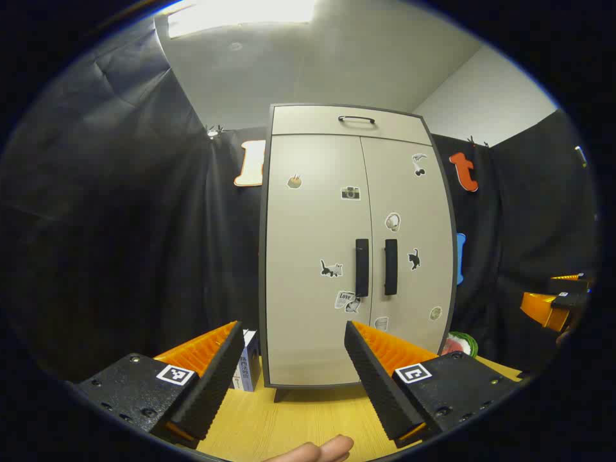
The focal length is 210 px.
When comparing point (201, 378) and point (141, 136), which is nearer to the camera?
point (201, 378)

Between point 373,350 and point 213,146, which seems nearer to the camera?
point 373,350

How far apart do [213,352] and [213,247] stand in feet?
2.830

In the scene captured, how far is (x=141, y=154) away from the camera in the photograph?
417mm

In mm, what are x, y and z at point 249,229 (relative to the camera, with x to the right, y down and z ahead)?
(-262, -9, 890)

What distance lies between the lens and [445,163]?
2.699 feet

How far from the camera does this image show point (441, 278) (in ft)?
1.440

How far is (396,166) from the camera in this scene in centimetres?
48.7

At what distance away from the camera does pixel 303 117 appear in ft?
1.685

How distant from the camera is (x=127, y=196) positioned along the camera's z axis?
1.291 ft

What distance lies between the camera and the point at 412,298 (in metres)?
0.433

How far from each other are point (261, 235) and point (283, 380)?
0.447 metres

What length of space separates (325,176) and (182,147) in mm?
621

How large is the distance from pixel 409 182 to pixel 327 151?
0.761ft

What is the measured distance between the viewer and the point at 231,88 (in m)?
1.412

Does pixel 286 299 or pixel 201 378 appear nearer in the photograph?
pixel 201 378

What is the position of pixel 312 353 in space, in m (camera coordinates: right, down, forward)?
(0.018, 0.337, 0.418)

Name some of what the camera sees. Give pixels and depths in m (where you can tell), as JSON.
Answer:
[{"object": "beige double-door shoe cabinet", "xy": [354, 244], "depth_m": 0.454}, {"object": "small blue-and-white box", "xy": [248, 369], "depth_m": 0.469}, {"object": "wooden table", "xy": [294, 424]}]
